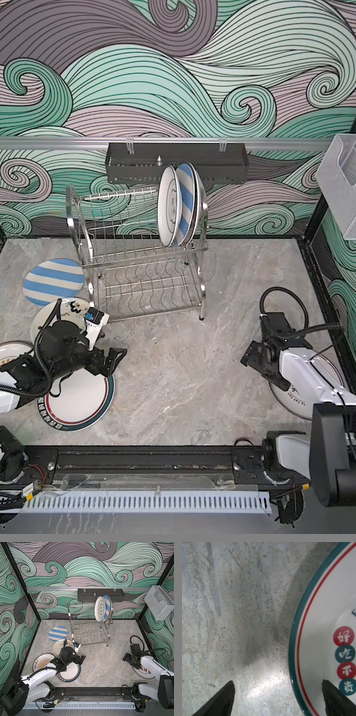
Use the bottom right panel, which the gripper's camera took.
Question: What forward distance along the gripper's pointing direction separates the fingertips from the red-lettered plate at (331, 603) (centimeters)? Answer in JSON.
Answer: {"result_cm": 2.0}

Question: Relative to my fingertips, how far to the side is the red-lettered plate at (331, 603) (centimeters)? Answer in JSON. Positive means right.
Answer: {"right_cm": 4.5}

Question: What's the end-effector-frame vertical offset between the gripper's line and the red-lettered plate at (331, 603) (centimeters)? Answer in JSON. Positive means down.
Answer: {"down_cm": -6.8}

